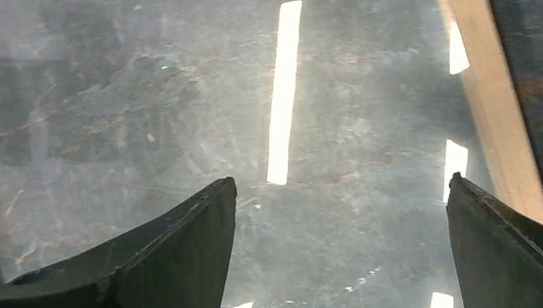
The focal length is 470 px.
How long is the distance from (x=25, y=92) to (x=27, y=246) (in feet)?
0.40

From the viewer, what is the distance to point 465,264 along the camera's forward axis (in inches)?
4.81

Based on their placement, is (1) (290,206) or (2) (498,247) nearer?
(2) (498,247)

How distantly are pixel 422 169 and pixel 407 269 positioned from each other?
0.05m

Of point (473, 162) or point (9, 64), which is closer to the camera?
point (473, 162)

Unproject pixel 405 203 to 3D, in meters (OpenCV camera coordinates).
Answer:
(0.064, 0.024, 0.219)

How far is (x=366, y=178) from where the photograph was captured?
22.6 centimetres

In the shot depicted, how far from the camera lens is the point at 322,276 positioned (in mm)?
255

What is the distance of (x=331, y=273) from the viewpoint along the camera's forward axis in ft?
0.83

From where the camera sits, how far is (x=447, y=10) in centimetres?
18.6

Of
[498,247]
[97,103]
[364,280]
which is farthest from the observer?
[97,103]

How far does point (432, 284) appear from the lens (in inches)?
8.74

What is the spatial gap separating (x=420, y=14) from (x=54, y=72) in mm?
240

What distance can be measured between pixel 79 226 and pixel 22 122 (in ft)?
0.27

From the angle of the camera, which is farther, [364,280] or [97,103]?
[97,103]

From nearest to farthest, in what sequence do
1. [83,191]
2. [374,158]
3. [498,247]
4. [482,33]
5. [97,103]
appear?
1. [498,247]
2. [482,33]
3. [374,158]
4. [97,103]
5. [83,191]

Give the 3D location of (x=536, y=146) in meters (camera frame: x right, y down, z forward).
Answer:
(0.110, -0.003, 0.181)

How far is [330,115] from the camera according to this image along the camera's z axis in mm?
228

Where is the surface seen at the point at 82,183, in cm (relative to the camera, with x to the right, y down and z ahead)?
(-12.3, 1.9, 33.8)

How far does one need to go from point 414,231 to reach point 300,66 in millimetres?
97

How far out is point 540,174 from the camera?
0.600ft

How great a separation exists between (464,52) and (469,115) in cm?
2.7

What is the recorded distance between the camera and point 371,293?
0.24 meters
